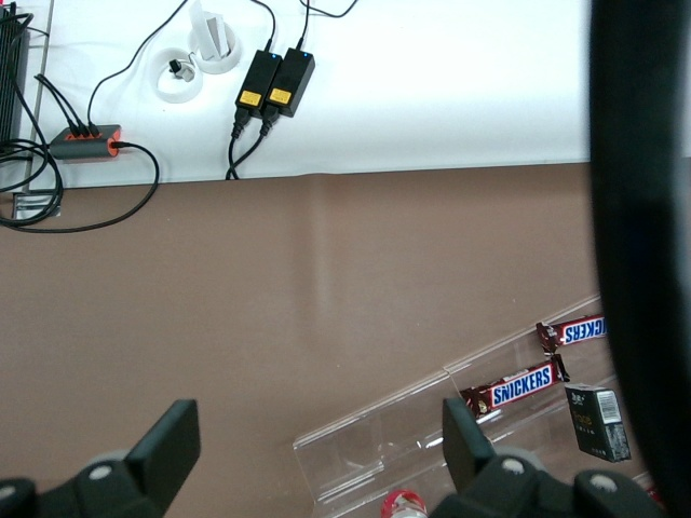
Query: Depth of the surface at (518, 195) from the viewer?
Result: ~0.658 meters.
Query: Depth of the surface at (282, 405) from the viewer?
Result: ~0.564 meters.
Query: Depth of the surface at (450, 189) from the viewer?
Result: ~0.665 meters.
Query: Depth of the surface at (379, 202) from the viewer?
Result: ~0.654 meters.
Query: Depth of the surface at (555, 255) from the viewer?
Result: ~0.618 meters.
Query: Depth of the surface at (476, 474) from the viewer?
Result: ~0.103 meters.
